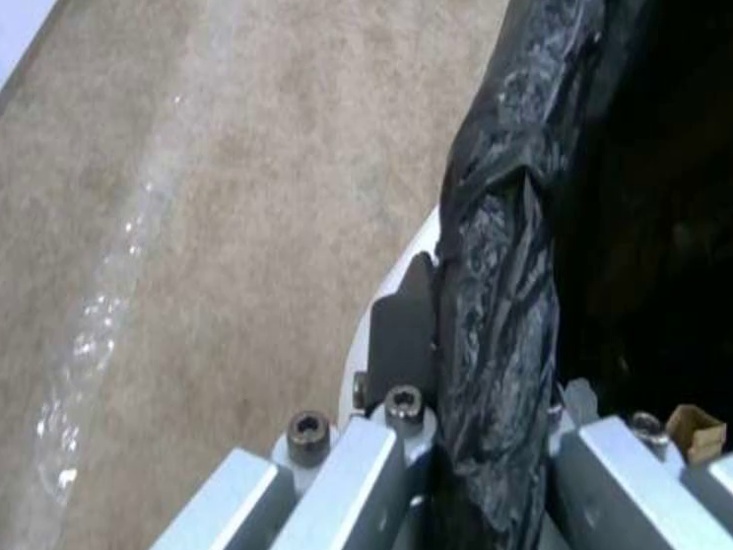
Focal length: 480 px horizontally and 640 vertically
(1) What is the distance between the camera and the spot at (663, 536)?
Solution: ~6.3 centimeters
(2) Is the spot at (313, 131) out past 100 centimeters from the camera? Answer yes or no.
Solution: No
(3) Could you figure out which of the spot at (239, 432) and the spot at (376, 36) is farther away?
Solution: The spot at (376, 36)
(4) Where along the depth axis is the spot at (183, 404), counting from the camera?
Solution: ~41.6 centimeters
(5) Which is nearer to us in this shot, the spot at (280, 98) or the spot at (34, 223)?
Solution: The spot at (34, 223)
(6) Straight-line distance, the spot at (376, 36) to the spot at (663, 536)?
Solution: ~70.7 centimeters
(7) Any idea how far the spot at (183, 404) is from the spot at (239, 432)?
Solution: ~5.1 centimeters
